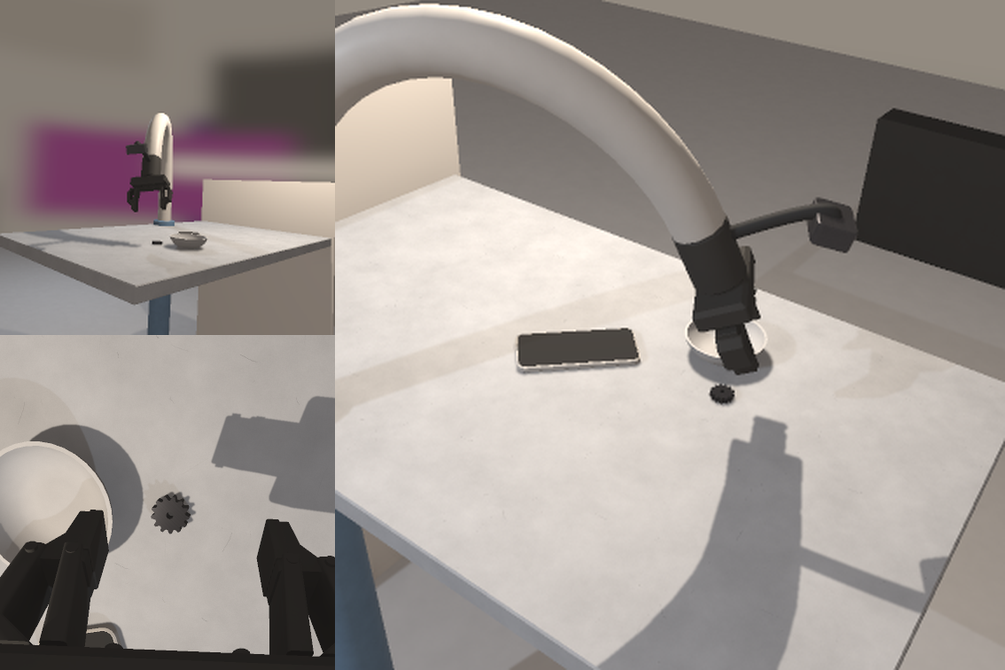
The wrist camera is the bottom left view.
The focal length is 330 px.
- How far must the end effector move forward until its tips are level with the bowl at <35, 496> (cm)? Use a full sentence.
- The axial distance from the jaws to the bowl at <35, 496> is 9.1 centimetres.
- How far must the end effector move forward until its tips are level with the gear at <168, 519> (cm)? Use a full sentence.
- The axial distance from the jaws to the gear at <168, 519> is 7.2 centimetres.
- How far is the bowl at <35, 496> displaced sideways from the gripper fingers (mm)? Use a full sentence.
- The arm's lateral step to align the jaws with the bowl at <35, 496> is 119 millimetres to the left.
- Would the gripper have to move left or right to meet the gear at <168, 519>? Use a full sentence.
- Relative to the gripper, the gear at <168, 519> is on the left.
